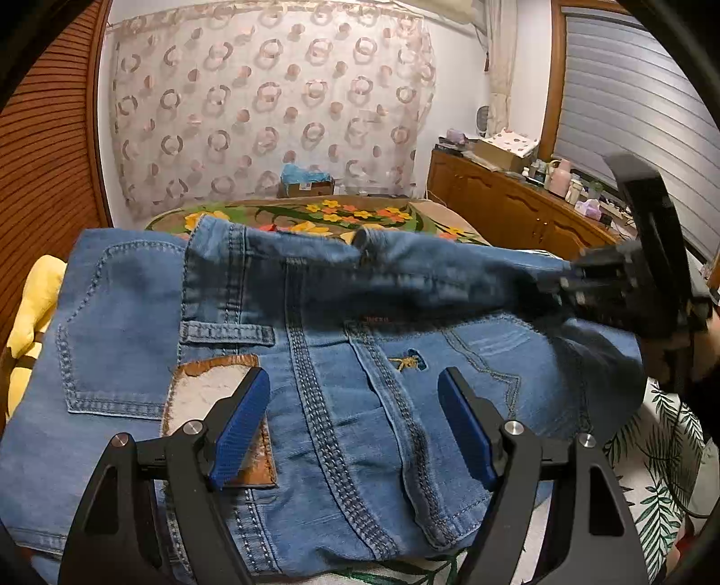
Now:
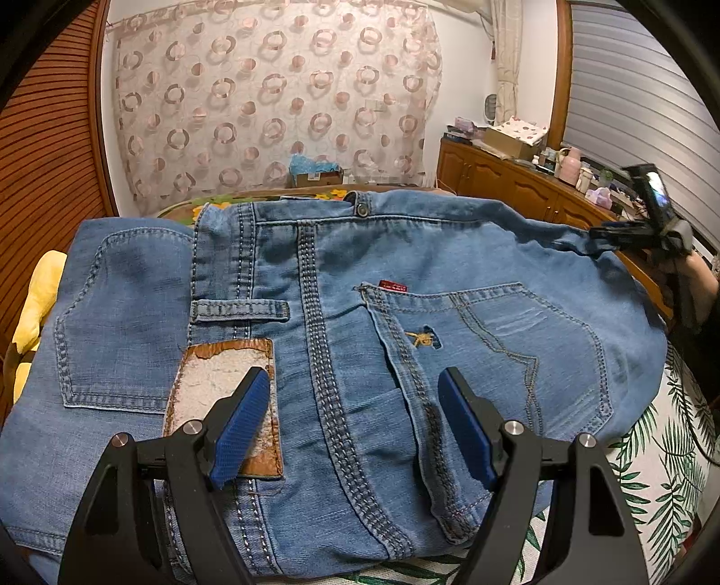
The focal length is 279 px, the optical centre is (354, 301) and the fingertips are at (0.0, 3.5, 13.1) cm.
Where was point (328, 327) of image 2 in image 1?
[312, 353]
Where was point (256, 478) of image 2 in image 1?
[251, 488]
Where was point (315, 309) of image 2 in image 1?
[299, 338]
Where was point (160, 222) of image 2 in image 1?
[160, 236]
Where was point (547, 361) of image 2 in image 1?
[529, 380]
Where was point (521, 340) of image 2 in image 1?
[505, 360]
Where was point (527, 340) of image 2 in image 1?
[511, 359]
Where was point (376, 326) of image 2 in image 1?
[359, 356]
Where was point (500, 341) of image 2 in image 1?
[484, 361]
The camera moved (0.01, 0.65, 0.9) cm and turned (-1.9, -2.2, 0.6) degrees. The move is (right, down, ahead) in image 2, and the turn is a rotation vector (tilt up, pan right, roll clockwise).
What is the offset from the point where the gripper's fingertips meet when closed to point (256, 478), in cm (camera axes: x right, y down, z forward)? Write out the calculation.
Same point in image 1: (251, 488)
Lens distortion: too large to triangulate
Depth ≈ 8.3 cm
Right of the camera ≈ -3.6 cm
Down from the camera ≈ 6.5 cm
From the fingertips = (right, down, depth) - fingertips = (-3.6, 6.5, 8.3) - (0.0, 3.5, 13.1) = (-3.6, 3.0, -4.8) cm
Is that point where the fingertips would close? no
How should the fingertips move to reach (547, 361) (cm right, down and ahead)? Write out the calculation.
Same point in image 1: (529, 380)
Lens distortion: too large to triangulate
Depth ≈ 13.7 cm
Right of the camera ≈ 11.7 cm
Down from the camera ≈ 3.6 cm
From the fingertips = (right, down, depth) - fingertips = (11.7, 3.6, 13.7) - (0.0, 3.5, 13.1) = (11.7, 0.1, 0.6) cm
Is that point where the fingertips would close? no
